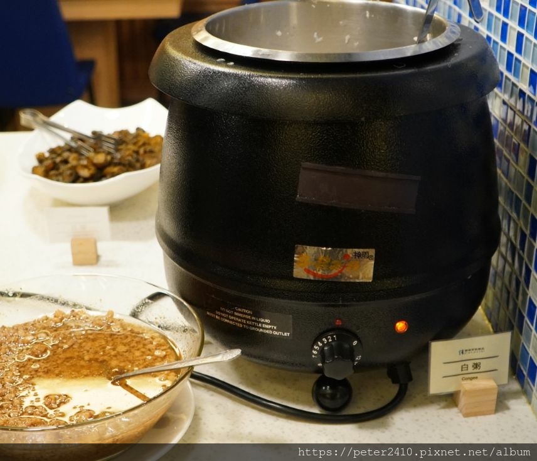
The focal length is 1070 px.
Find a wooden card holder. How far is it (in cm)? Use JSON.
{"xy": [477, 397], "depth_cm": 100.5}
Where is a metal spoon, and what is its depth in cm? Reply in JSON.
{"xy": [183, 364], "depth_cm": 94.7}
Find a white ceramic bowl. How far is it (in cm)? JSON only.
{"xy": [87, 124], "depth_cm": 160.8}
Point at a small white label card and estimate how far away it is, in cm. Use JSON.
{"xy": [468, 361], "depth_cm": 100.4}
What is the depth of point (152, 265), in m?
1.284
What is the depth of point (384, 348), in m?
0.972
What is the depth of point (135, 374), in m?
0.967
